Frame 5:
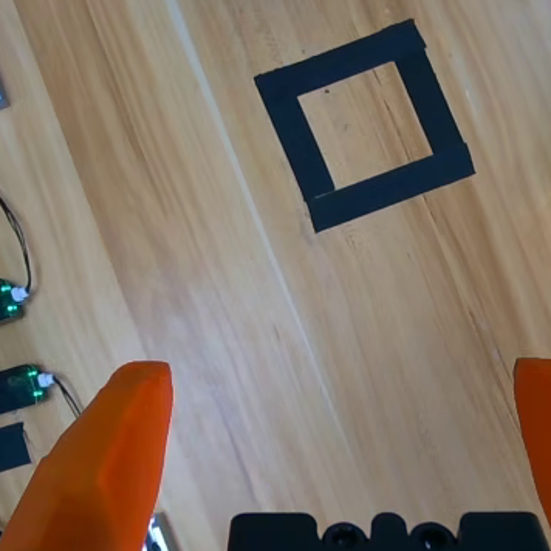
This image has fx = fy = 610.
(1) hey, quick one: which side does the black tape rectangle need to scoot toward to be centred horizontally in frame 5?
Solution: left
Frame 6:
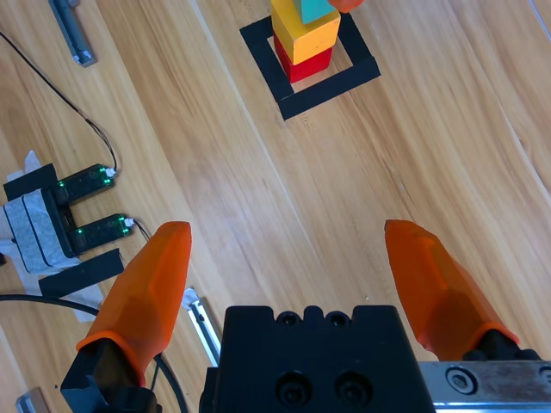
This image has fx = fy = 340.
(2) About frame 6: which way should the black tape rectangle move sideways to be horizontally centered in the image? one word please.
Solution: right
